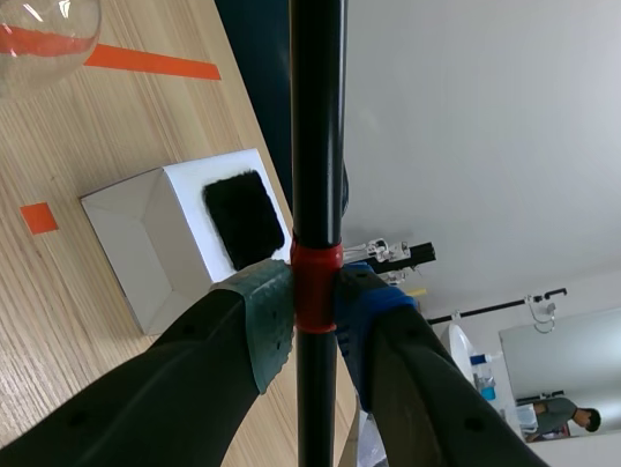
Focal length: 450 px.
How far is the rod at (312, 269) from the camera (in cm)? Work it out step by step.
True size ~ 1.1 cm
Edge pixels: (293, 269), (337, 269)
Apparent size = 337 - 293 = 44 px
Depth = focal length * true size / apparent size = 450 * 1.1 / 44 = 11.3 cm
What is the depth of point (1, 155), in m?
0.274
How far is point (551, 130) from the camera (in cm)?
159.9
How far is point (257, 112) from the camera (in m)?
0.690
